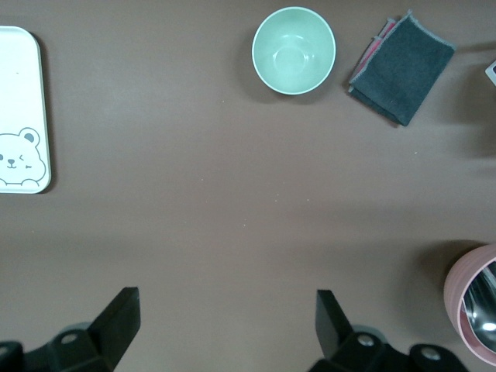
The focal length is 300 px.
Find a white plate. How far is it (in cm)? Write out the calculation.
Position in the image: (25, 156)
Edge pixels: (25, 31), (25, 192)
Span in pixels = 192 − 31 = 161 px
Actual span ≈ 26.2 cm
Depth = focal length × actual span / span in pixels = 300 × 26.2 / 161 = 48.8 cm
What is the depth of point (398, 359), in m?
0.10
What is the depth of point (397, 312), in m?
0.55
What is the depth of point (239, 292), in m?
0.55
